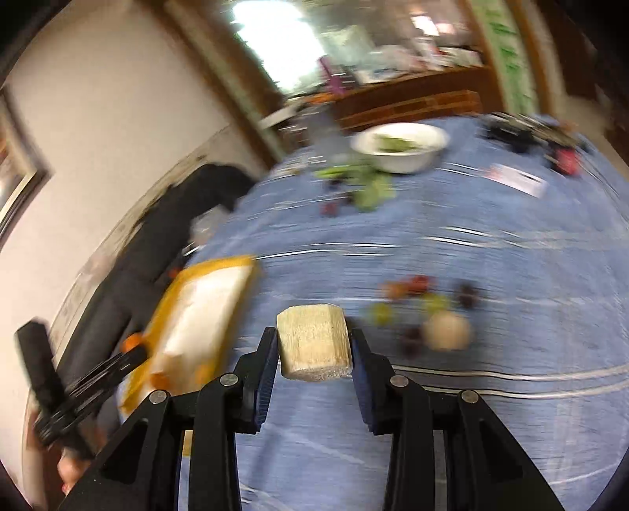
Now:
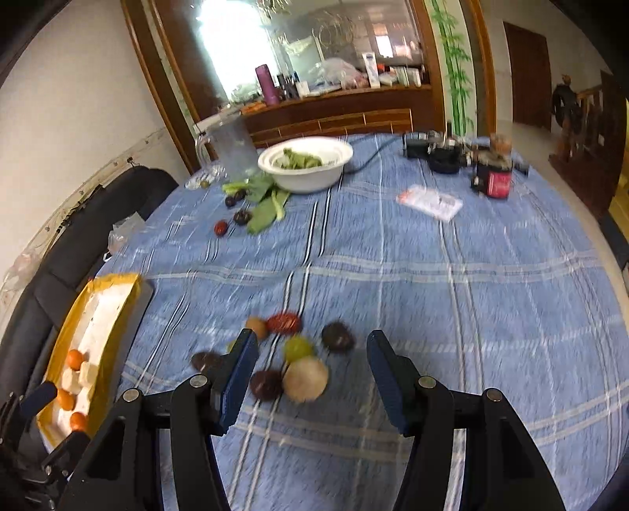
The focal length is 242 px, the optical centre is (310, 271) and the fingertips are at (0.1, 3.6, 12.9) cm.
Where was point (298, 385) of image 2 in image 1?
[444, 337]
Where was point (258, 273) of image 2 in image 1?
[380, 246]
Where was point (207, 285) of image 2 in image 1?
[328, 260]
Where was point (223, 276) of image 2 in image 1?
[344, 251]
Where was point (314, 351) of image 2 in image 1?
[451, 307]
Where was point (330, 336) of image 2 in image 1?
[461, 294]
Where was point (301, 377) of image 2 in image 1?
[445, 330]
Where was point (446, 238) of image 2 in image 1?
[535, 210]
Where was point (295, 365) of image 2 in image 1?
[439, 320]
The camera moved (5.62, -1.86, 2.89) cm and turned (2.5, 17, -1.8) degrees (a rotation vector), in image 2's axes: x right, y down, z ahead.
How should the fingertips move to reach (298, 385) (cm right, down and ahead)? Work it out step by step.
Same point in image 1: (444, 337)
Lens distortion: too large to triangulate
Depth: about 15.2 cm
Right of the camera: about -0.8 cm
Down from the camera: about 7.8 cm
From the fingertips = (right, down, depth) - fingertips = (-0.8, 7.8, 15.2) - (0.1, 3.6, 12.9) = (-0.9, 4.2, 2.3) cm
Would closing now pinch that exact spot? no
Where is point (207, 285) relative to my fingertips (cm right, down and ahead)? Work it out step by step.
Same point in image 1: (328, 260)
Lens distortion: too large to triangulate
Depth: about 27.3 cm
Right of the camera: about -12.5 cm
Down from the camera: about 1.8 cm
From the fingertips = (right, down, depth) - fingertips = (-12.5, 1.8, 27.3) - (0.1, 3.6, 12.9) = (-12.6, -1.8, 14.4) cm
Would closing now pinch that exact spot? no
